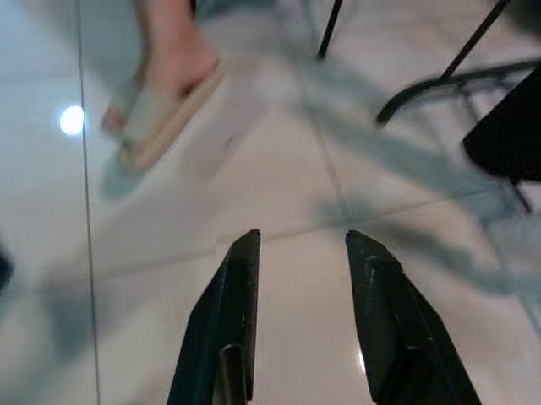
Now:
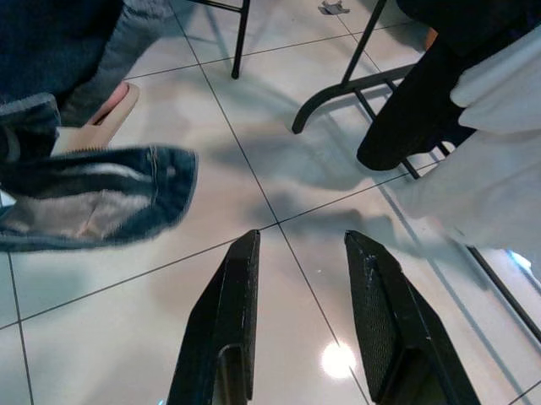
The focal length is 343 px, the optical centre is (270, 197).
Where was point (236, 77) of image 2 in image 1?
[322, 59]
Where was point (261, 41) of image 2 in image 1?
[355, 21]
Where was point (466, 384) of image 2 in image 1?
on the gripper
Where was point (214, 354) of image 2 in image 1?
on the gripper
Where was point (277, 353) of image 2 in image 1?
[333, 361]
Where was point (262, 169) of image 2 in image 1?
[338, 161]
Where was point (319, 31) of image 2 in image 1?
[420, 13]
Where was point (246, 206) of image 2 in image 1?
[318, 199]
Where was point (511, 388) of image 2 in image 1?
out of view
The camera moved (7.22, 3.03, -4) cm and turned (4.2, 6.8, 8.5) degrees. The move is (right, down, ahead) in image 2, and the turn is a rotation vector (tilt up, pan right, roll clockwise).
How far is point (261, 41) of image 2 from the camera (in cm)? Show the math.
Match in image 1: (355, 21)
Lens distortion: small
Without the rotation = (355, 21) rotated by (-4.2, -6.8, -8.5) degrees = (287, 47)
Parallax in x = 287 − 261 = 26 px
Pixels from centre = 287 − 270 = 17 px
Depth = (focal length × move right − pixels from centre × move ahead) ÷ parallax = (343 × 7.22 − 17 × (-4)) ÷ 26 = (2476.46 − (-68)) ÷ 26 = 2544.46 ÷ 26 = 97.9 cm
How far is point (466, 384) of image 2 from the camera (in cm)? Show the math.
Match in image 1: it moves with the camera, so can't triangulate
Depth ≈ 6.1 cm
